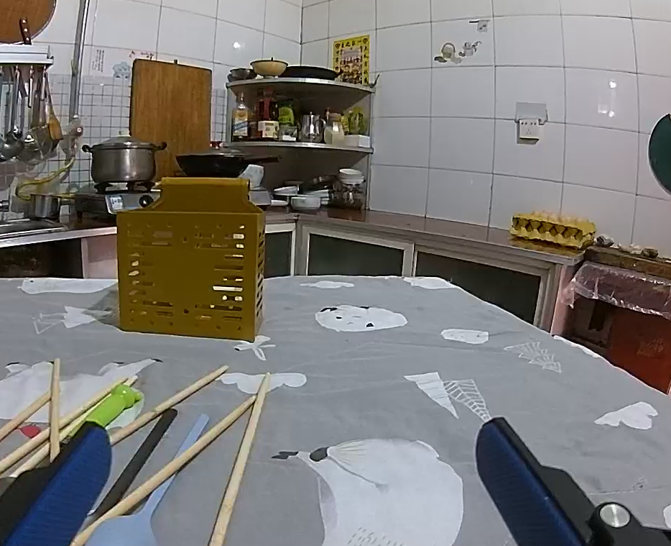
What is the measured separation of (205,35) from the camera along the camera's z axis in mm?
1941

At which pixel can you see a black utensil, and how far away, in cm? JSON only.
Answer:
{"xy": [139, 460], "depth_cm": 23.4}

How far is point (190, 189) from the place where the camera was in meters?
0.493

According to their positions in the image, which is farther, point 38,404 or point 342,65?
point 342,65

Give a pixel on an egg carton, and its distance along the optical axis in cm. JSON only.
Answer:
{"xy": [552, 229], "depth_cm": 146.8}

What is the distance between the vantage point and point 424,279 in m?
0.759

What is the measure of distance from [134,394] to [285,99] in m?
2.157

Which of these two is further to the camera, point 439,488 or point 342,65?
point 342,65

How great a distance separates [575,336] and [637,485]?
1.624m

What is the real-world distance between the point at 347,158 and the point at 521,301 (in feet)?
4.309

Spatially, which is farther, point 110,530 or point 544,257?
point 544,257

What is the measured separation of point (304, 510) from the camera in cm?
21.4

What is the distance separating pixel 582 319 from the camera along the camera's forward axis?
5.262 feet

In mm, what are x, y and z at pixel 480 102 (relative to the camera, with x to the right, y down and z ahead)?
(672, -775, 1845)

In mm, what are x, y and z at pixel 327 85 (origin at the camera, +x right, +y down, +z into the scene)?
(-26, -931, 2074)

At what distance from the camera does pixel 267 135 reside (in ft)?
6.917

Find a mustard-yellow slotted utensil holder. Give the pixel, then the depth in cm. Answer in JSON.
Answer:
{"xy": [191, 266], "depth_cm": 43.4}

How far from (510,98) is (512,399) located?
69.69 inches

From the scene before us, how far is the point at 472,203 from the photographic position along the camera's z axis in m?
1.952

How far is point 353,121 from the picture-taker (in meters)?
2.226
